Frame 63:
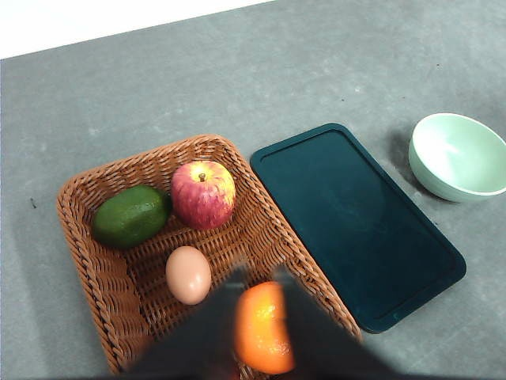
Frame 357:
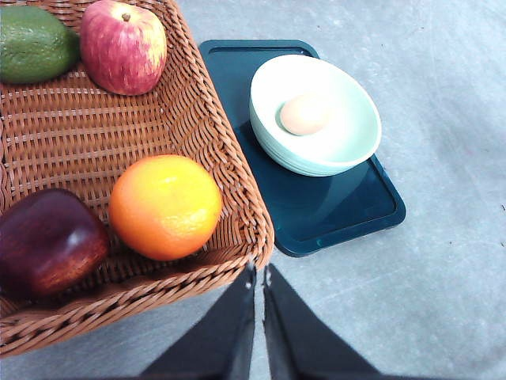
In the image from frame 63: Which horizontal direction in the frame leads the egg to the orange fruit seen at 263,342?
Right.

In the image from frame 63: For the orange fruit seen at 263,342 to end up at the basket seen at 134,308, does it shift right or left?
Left.

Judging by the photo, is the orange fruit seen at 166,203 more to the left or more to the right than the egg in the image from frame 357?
Left.

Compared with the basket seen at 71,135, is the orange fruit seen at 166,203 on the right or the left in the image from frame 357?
Right.

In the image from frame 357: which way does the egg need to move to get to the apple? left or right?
Left.

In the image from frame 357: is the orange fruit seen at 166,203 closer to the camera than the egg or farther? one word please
Closer.

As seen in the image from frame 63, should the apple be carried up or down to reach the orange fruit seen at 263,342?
Down.

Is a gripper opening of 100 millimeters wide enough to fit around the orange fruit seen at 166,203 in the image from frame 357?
Yep.

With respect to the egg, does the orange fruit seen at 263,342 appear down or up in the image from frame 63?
Down.

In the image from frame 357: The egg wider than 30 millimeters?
Yep.

